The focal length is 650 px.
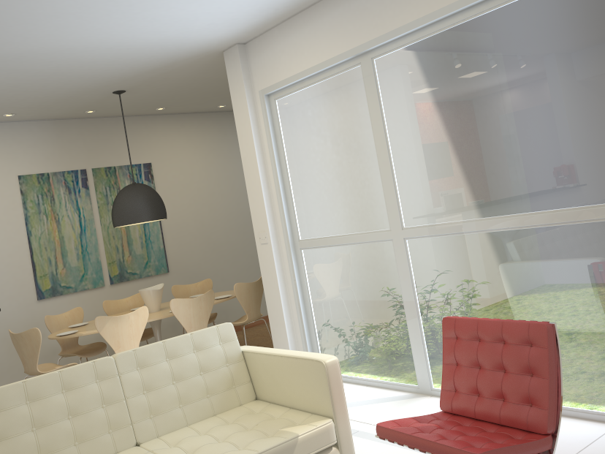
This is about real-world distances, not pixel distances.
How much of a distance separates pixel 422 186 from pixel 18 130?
5.32m

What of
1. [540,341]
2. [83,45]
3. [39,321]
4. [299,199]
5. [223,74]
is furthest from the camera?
[39,321]

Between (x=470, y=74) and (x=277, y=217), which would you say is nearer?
(x=470, y=74)

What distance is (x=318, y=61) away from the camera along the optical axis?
528 centimetres

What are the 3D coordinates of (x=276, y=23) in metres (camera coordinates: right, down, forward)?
(-0.23, -1.79, 5.58)

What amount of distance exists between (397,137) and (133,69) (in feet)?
9.58

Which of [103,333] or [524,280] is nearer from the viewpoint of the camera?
[524,280]

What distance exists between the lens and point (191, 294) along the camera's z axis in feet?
26.7

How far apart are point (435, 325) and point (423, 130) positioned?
1438mm

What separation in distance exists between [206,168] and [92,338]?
2.79 meters

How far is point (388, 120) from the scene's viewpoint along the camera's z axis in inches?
192

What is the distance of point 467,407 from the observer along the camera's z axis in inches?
135

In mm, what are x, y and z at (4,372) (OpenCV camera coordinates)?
(-3388, 1649, 7445)

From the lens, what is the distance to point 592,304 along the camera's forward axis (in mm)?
3853

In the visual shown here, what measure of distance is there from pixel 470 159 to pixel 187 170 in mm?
5485

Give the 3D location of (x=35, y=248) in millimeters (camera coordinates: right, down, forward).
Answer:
(-3189, 250, 7723)

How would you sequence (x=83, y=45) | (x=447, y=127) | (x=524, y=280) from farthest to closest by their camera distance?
1. (x=83, y=45)
2. (x=447, y=127)
3. (x=524, y=280)

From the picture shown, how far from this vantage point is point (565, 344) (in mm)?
4033

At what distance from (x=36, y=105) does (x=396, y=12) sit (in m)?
4.44

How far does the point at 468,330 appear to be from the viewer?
3.48m

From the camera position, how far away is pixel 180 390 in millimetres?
3764

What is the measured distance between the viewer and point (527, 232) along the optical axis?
4.11 m

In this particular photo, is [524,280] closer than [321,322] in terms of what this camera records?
Yes
